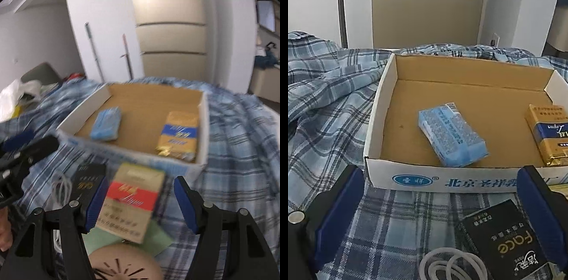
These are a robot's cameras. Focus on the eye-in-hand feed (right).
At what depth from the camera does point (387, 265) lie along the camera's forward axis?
0.163 m

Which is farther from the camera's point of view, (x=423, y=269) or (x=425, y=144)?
(x=425, y=144)

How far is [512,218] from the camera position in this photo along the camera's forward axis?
174 millimetres

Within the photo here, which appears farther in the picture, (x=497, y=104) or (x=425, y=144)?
(x=497, y=104)

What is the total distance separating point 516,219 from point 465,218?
0.131ft

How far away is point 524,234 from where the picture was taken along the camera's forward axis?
6.40 inches

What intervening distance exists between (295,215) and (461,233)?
139 millimetres

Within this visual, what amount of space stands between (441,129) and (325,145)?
118 mm

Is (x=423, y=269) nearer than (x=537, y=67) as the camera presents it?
Yes

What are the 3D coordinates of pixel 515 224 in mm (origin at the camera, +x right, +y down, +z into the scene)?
(65, 66, 170)

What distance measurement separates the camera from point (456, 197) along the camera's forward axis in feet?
0.686

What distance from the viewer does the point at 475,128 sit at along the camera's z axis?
271 millimetres

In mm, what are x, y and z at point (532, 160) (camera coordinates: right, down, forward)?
(110, 24, 241)

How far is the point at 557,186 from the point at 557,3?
55.70 inches

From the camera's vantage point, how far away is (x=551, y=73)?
1.042 ft

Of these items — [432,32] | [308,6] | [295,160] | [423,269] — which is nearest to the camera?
[423,269]

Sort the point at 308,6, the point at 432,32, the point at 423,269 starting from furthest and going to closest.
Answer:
the point at 308,6, the point at 432,32, the point at 423,269

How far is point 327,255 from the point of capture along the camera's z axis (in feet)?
0.235

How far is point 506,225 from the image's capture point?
0.555 feet

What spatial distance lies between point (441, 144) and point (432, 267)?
0.354 feet

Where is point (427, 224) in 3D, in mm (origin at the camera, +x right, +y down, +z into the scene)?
(-1, 69, 188)

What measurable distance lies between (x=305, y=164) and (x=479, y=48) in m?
0.308

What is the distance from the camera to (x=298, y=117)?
23.9 cm
